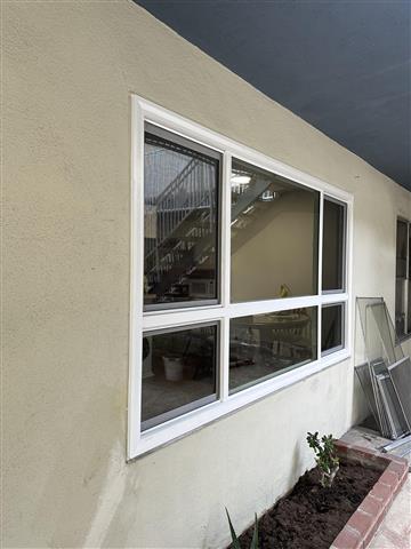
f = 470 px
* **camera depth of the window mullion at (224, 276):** 2.6 m
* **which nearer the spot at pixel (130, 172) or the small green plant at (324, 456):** the spot at pixel (130, 172)
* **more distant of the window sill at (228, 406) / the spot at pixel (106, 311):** the window sill at (228, 406)
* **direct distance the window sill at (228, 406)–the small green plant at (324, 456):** 1.0 m
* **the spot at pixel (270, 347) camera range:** 3.3 m
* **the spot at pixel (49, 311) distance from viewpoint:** 1.8 m
